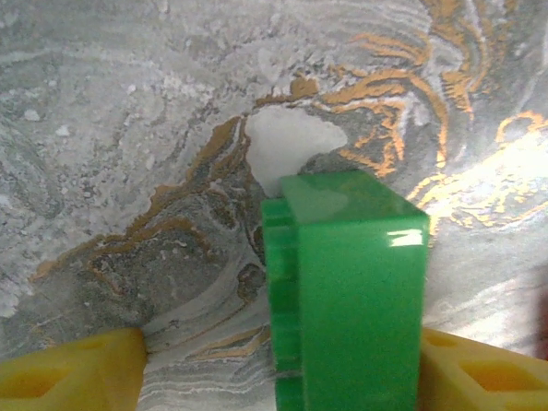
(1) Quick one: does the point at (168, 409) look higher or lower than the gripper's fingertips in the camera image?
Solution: lower
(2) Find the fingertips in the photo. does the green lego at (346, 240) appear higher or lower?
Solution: higher
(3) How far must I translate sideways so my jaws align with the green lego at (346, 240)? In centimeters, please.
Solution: right: 1.3 centimeters
